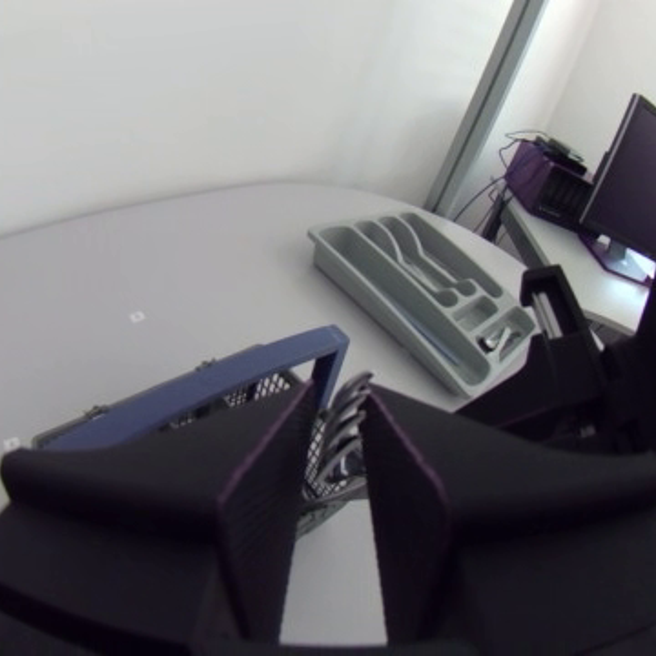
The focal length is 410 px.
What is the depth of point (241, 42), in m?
0.61
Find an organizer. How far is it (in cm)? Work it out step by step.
Position in the image: (452, 316)
Endpoints: (349, 220), (505, 365)
Apparent span = √((505 − 349)² + (365 − 220)²) = 213 px
True span ≈ 35.4 cm
Depth = focal length × true span / apparent span = 410 × 35.4 / 213 = 68.1 cm
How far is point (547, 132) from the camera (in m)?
1.88
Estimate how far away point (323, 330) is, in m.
0.26
